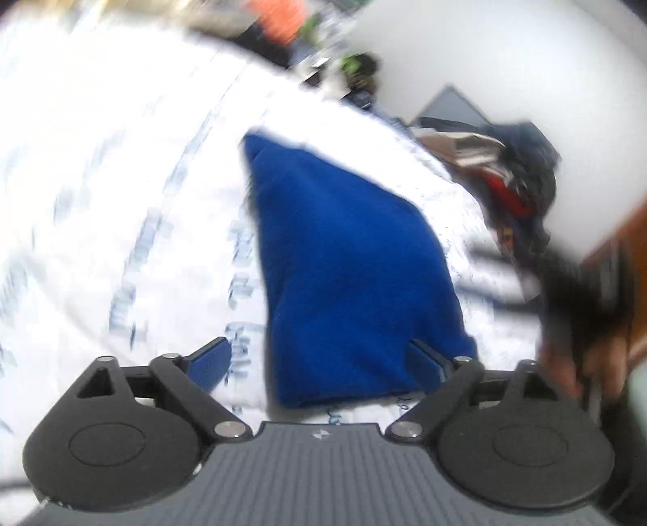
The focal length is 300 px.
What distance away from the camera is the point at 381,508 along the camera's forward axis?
0.124 ft

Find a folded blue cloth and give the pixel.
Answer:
[348, 267]

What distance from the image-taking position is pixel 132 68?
0.258 m

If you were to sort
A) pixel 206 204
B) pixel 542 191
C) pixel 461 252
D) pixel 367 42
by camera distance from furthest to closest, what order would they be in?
pixel 367 42 > pixel 542 191 > pixel 461 252 > pixel 206 204

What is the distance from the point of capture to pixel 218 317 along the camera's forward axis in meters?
0.161

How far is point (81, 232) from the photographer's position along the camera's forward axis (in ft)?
0.430

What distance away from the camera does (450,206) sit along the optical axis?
0.691 meters

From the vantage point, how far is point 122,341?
118mm

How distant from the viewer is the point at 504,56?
159.0 cm

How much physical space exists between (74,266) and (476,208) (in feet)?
3.360

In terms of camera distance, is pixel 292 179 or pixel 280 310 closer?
pixel 280 310

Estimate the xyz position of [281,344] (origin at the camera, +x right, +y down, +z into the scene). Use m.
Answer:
(-0.021, 0.040, 0.159)

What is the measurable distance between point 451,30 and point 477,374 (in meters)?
2.997

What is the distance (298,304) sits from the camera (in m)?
0.180

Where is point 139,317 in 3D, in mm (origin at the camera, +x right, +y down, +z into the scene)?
(-91, 24, 131)

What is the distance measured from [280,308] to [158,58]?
41.8 cm

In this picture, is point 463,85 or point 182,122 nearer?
point 182,122

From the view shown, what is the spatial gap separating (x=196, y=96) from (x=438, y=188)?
0.629 meters
